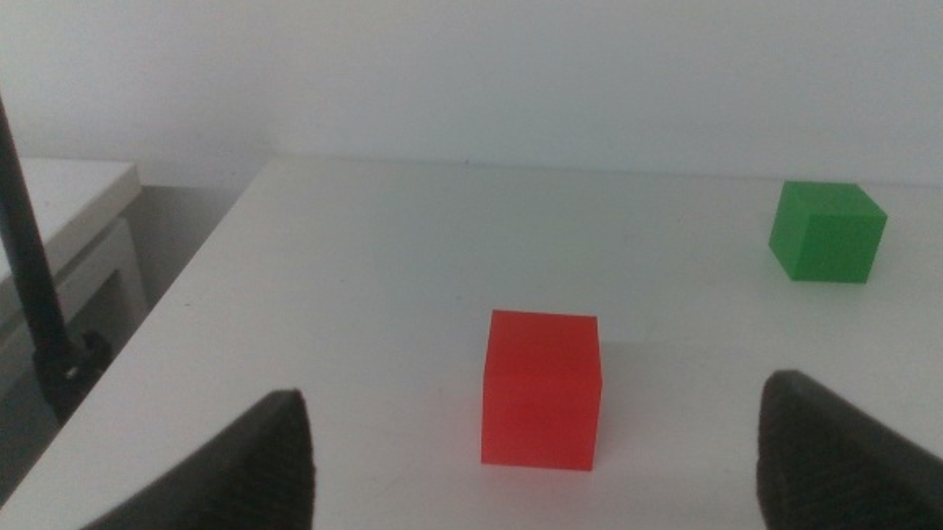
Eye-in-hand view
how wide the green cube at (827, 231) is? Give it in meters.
Somewhere near 0.070 m.
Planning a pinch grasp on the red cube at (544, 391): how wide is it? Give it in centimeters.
5.1 cm wide.
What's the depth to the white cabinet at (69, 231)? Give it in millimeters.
I'd estimate 511 mm.
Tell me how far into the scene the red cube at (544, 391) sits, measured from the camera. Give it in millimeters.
I'd estimate 324 mm.
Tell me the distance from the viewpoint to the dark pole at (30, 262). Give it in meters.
Approximately 0.429 m.
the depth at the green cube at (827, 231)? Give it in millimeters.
Approximately 482 mm.
